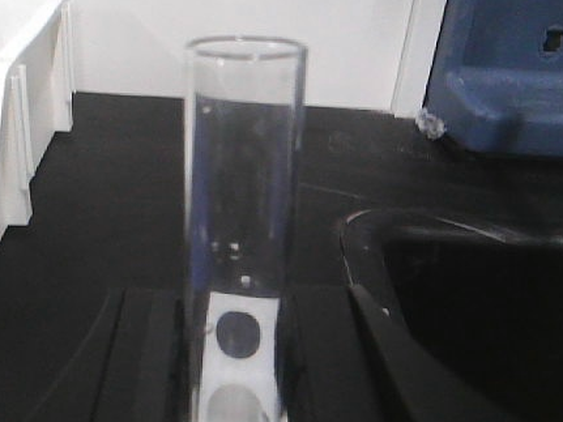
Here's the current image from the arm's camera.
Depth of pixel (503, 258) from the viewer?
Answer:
Approximately 46.0 cm.
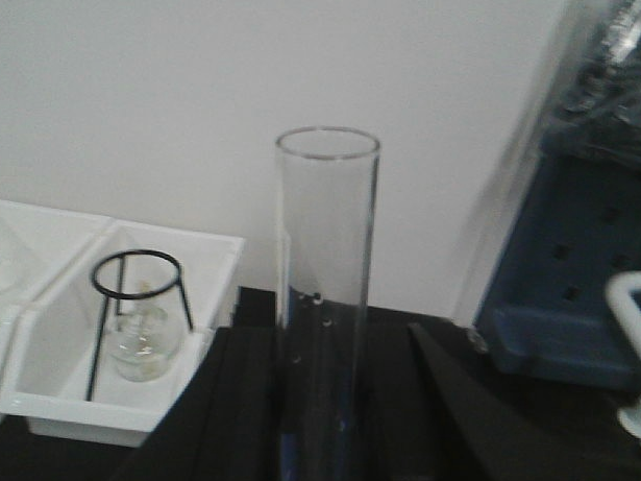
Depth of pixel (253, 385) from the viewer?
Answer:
Approximately 9.0 cm.
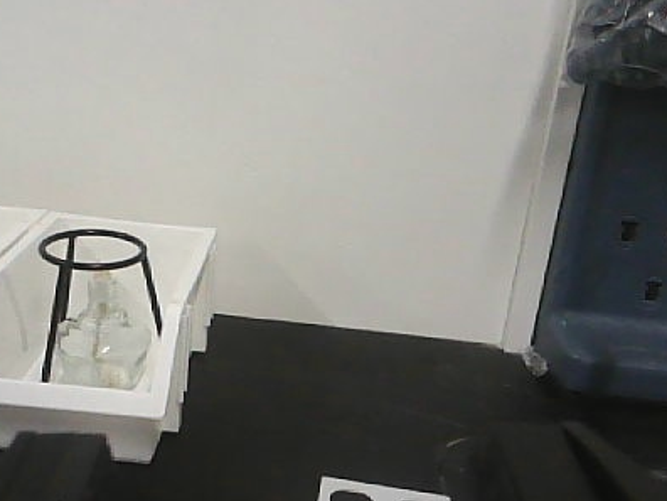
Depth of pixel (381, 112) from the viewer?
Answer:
Approximately 77.7 cm.
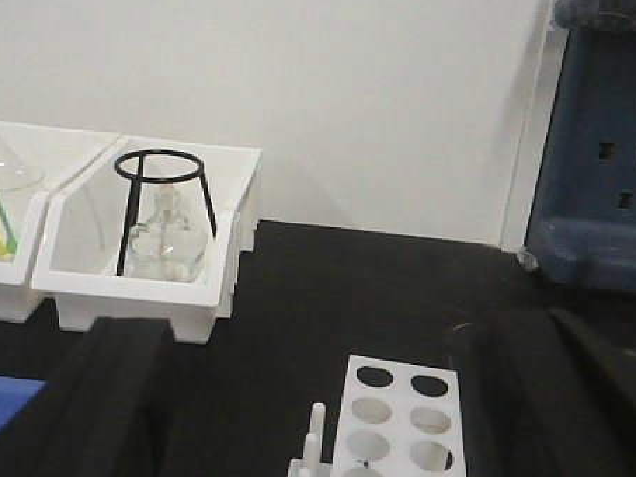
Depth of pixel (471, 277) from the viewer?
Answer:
Approximately 76.5 cm.
